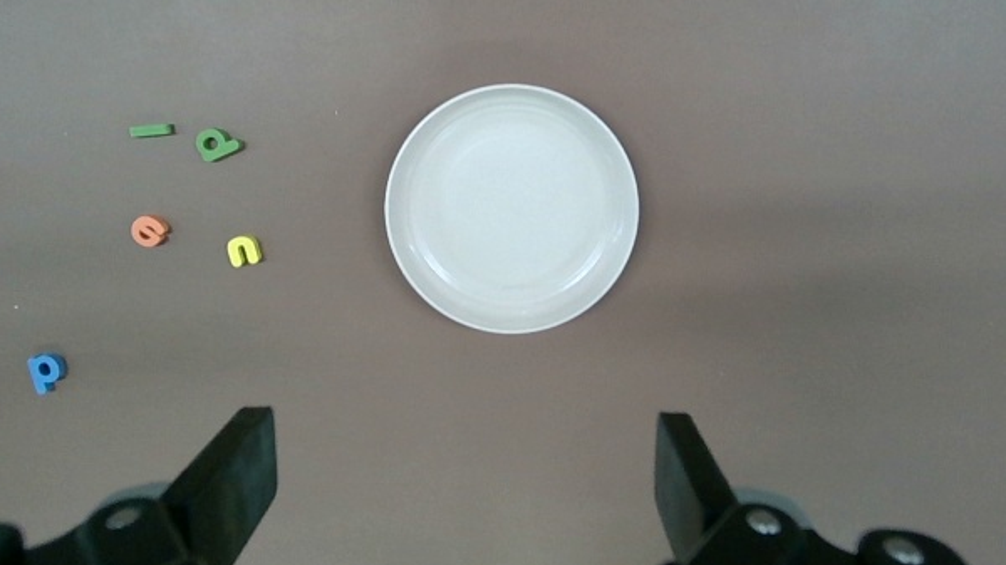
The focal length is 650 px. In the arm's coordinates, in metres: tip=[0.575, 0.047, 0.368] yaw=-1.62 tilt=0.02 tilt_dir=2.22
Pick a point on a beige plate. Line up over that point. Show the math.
Beige plate: pixel (512, 208)
Where the gripper would land: (503, 205)
Error right in the picture ≈ 0.007 m
Error up in the picture ≈ -0.002 m
Picture right, in the arm's axes = (cos(yaw), sin(yaw)) = (cos(-1.62), sin(-1.62)) = (-0.049, -0.999)
Picture up, in the arm's axes = (-sin(yaw), cos(yaw)) = (0.999, -0.049)
Move = error right × picture right + error up × picture up = 0.007 × (-0.049, -0.999) + (-0.002) × (0.999, -0.049) = (-0.002, -0.007) m
Target = tip + move = (0.575, 0.047) + (-0.002, -0.007) = (0.573, 0.040) m
Length of the move = √((-0.002)² + (-0.007)²) = 0.007 m
Lined up before the move (within 0.02 m)? 0.007 < 0.02, so yes
